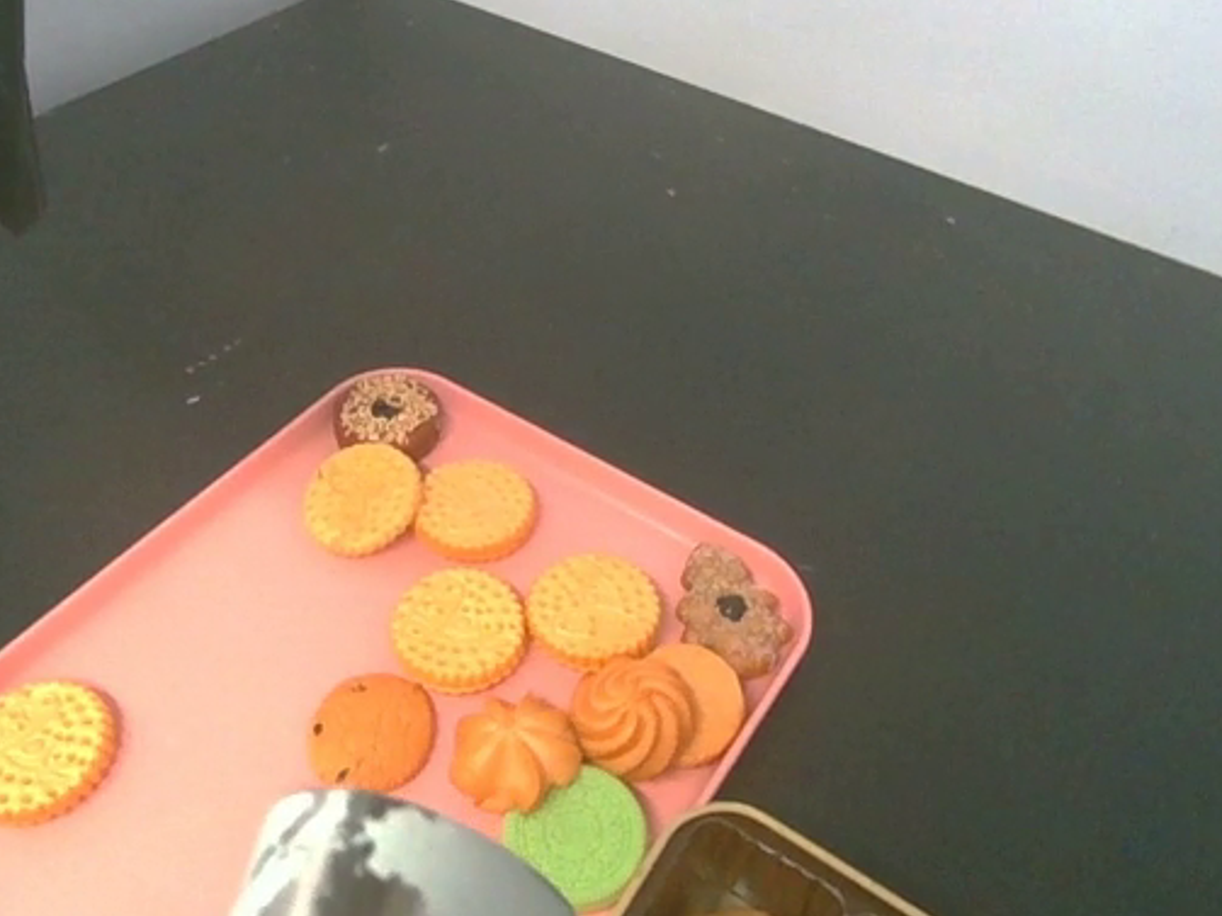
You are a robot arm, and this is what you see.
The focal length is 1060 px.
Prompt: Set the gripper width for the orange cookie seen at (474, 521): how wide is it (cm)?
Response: 4.5cm

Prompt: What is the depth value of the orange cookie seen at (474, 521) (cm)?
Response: 40.2cm

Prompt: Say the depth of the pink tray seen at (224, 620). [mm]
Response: 381mm

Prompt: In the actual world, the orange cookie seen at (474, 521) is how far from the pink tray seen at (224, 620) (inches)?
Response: 3.9in

